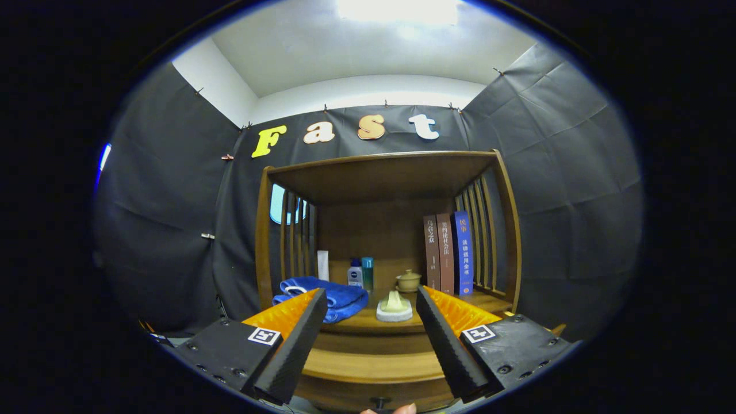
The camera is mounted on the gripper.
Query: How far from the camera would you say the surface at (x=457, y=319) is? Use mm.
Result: 84 mm.
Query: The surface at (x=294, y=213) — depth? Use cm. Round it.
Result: 53 cm.
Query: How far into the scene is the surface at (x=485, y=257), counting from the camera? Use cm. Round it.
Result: 43 cm.
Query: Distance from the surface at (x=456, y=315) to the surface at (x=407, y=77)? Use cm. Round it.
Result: 218 cm.
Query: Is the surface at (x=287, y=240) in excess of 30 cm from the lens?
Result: Yes.
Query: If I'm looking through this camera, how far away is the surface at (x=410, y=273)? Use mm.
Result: 563 mm.
